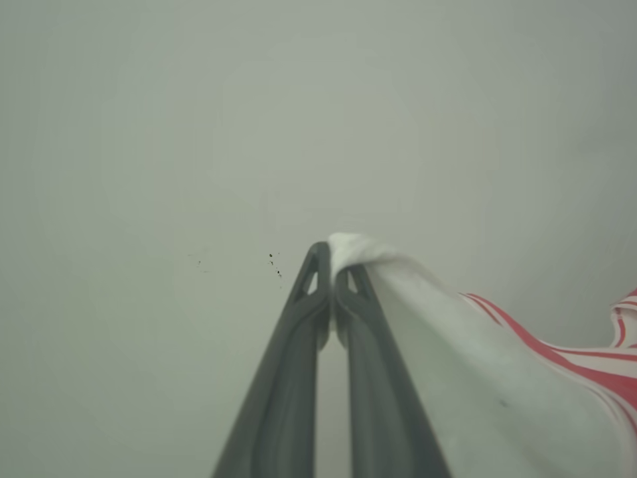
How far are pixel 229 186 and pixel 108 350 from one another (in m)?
0.252

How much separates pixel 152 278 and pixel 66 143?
20.4 cm

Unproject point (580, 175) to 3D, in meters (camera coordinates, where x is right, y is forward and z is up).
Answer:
(0.529, 0.602, 0.128)

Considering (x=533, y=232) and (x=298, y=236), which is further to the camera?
(x=533, y=232)

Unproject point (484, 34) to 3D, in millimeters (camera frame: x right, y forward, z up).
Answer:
(306, 560, 380)

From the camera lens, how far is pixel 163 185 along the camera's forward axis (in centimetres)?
43.6

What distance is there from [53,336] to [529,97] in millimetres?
840

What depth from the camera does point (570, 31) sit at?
587mm

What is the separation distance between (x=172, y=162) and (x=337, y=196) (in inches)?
9.33

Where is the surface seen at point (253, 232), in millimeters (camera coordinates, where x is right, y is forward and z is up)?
(-89, 454, 9)

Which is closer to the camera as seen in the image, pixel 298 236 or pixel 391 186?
pixel 298 236

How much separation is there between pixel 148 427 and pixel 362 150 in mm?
485

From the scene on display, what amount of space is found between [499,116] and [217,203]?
524 millimetres

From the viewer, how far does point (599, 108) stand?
1.989 feet

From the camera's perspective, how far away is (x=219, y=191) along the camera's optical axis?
448mm

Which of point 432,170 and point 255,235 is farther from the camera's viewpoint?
point 432,170

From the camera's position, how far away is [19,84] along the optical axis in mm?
441

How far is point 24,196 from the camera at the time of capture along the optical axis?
1.337 ft

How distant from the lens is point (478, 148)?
566 millimetres

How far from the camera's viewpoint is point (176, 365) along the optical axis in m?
0.422

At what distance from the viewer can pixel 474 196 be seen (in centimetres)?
56.4
